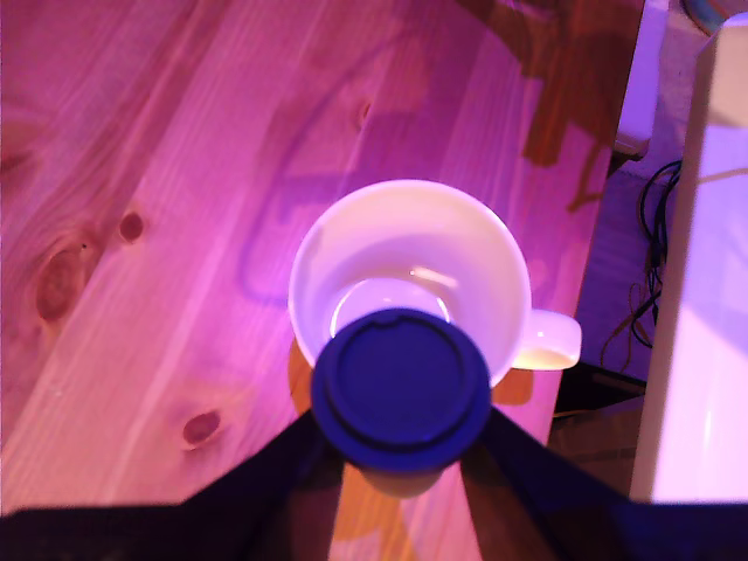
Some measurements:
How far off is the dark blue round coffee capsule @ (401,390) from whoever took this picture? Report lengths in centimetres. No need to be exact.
Its depth is about 9 centimetres.
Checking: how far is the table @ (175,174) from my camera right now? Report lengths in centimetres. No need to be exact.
About 27 centimetres from the camera.
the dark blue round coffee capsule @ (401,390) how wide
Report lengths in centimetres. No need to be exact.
I'd estimate 3 centimetres.
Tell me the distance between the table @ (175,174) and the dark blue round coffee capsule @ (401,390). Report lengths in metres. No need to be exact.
I get 0.22 metres.
